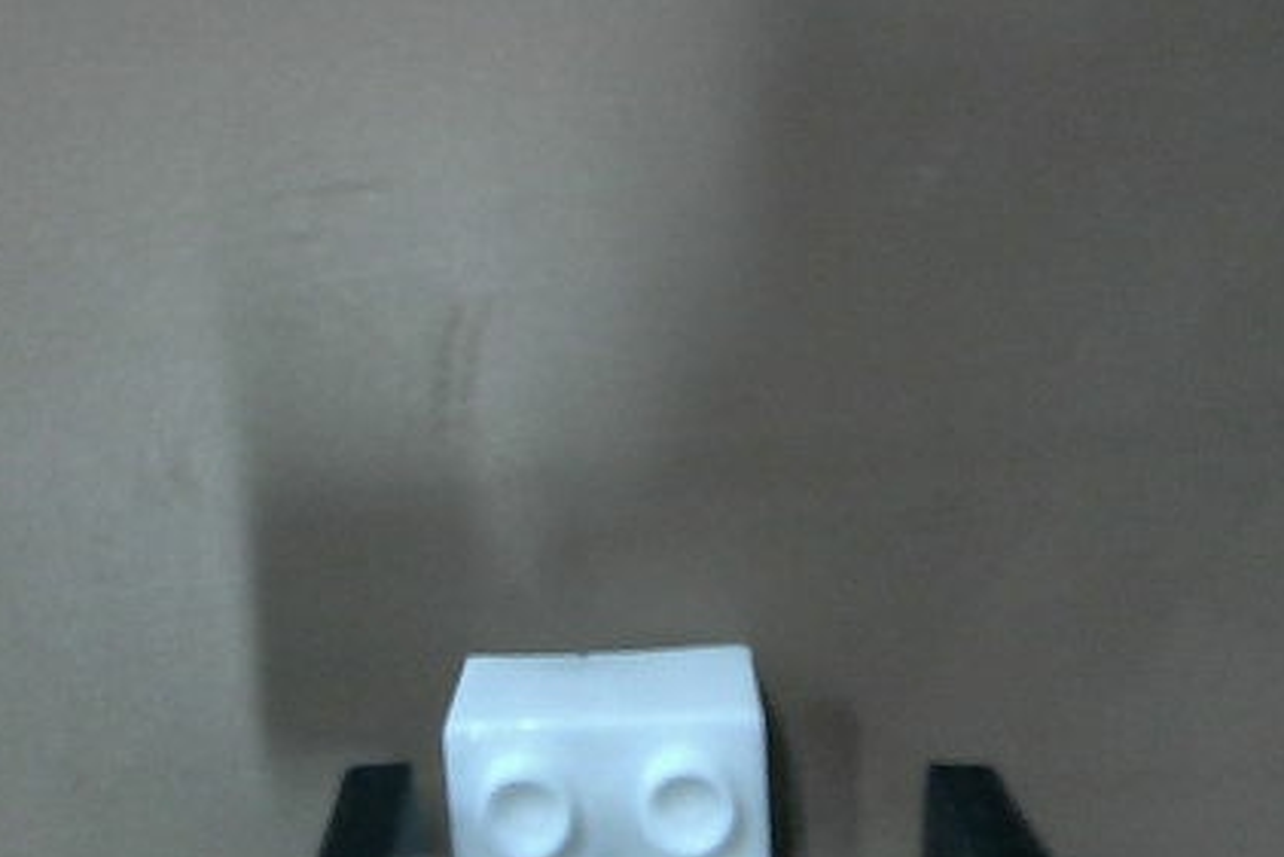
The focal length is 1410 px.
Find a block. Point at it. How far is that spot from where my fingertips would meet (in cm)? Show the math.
Where the fingertips would meet: at (681, 824), depth: about 16.0 cm
Block: at (608, 770), depth: about 14.8 cm
Ahead = object depth - fingertip depth = 14.8 - 16.0 = -1.2 cm
Right of the fingertips: about -0.9 cm
Down from the fingertips: about -1.0 cm
Straight-line distance = sqrt(ahead^2 + right^2 + down^2) = sqrt((-1.2)^2 + (-0.9)^2 + (-1.0)^2) = 1.8 cm
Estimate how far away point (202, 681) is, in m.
0.168
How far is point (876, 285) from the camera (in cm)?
15.8
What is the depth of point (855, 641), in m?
0.163
